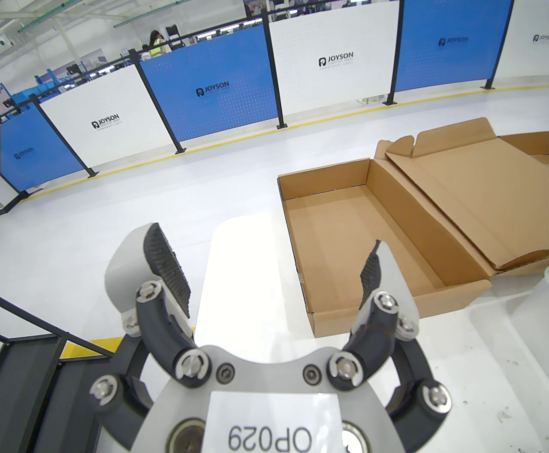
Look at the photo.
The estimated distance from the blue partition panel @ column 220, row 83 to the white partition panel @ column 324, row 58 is 49 inches.
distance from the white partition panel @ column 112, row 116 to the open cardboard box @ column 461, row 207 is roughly 138 inches
